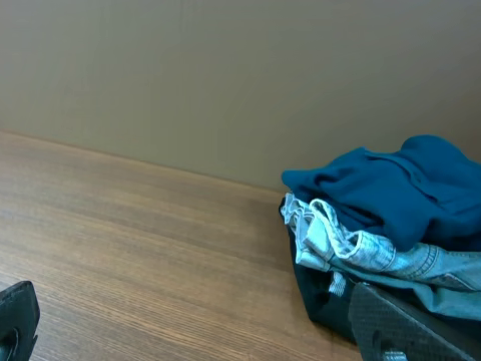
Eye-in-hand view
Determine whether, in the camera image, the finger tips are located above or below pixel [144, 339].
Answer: above
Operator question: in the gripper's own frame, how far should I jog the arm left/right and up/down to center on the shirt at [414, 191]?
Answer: 22.0 cm to the right, then 7.9 cm down
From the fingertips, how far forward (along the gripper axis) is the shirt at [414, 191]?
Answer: 23.0 cm
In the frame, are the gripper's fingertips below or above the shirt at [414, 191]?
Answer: below
